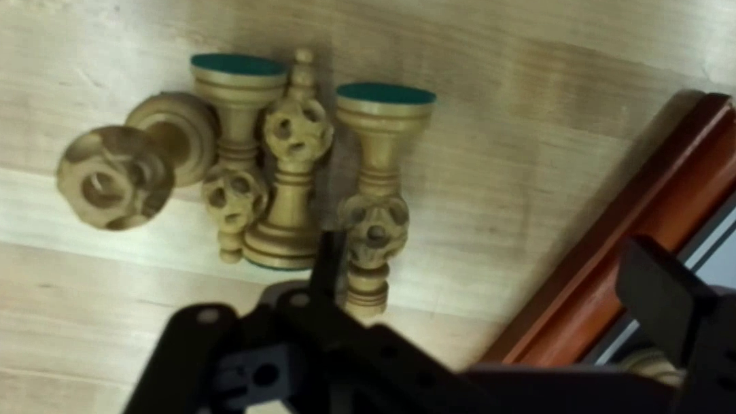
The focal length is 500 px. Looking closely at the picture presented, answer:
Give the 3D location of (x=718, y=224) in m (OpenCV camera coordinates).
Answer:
(0.119, 0.006, 0.164)

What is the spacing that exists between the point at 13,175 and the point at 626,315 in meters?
0.215

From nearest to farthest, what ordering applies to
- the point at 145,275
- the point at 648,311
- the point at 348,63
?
the point at 648,311
the point at 348,63
the point at 145,275

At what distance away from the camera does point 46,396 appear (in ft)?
0.661

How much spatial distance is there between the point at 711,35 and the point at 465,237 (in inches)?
4.26

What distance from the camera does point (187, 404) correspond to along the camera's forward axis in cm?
8.4

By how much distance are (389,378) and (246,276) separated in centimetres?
11.5

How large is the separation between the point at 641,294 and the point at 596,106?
6.6 cm

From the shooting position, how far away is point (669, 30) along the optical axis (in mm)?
161

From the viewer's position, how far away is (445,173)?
0.175 meters

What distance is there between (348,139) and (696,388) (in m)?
0.121

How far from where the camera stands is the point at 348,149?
0.563 feet

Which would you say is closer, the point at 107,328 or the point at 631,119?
the point at 631,119

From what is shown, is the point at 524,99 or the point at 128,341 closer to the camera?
the point at 524,99

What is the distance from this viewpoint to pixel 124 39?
0.523 ft

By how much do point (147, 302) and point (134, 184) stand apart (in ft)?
0.286

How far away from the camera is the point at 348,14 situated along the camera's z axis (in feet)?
0.518

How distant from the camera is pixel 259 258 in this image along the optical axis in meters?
0.160

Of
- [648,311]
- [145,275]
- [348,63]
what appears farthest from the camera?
[145,275]

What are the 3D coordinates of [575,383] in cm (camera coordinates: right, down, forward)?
(3.8, 3.2, 9.0)

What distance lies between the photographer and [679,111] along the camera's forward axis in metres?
0.170

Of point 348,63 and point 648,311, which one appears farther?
point 348,63

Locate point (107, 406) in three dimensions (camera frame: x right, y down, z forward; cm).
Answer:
(-10.2, 7.8, 20.4)
